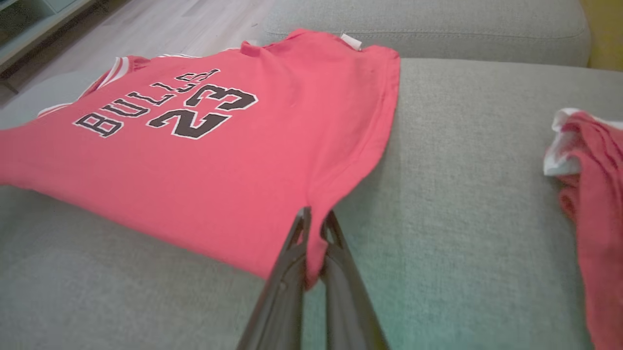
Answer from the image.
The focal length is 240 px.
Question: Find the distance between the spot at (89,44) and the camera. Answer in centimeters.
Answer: Depth: 144.6 centimeters.

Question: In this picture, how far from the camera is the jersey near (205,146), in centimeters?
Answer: Somewhere near 19.6 centimeters.

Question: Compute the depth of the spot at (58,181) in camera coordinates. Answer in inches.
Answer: Roughly 7.2 inches.

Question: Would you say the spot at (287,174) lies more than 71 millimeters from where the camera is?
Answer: yes

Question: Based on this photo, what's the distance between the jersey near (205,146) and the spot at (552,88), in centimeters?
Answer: I get 31.9 centimeters.

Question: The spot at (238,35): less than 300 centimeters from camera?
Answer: yes

